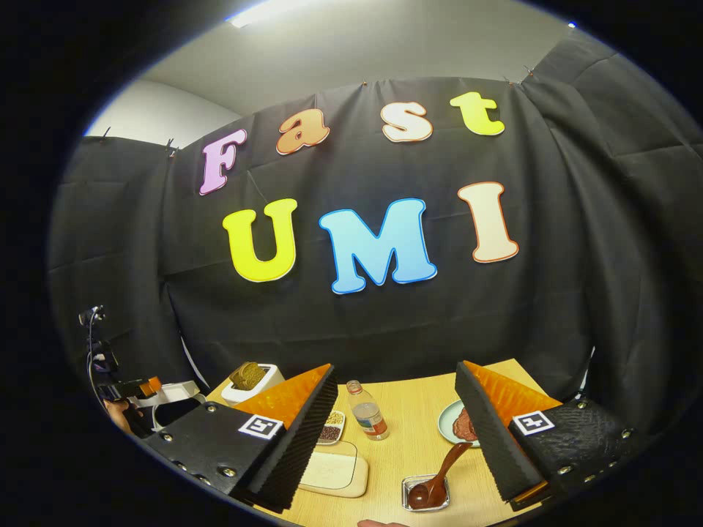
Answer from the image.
wooden table pixel - (408, 410)
the spot at pixel (294, 265) depth value - 84.3 cm
viewer distance to the plate at (452, 428) - 38.7 cm
pixel of the small bottle - (366, 410)
Euclidean distance the spot at pixel (506, 190) to the spot at pixel (478, 340) - 64.7 cm
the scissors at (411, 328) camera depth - No scissors in view
toaster in frame - True
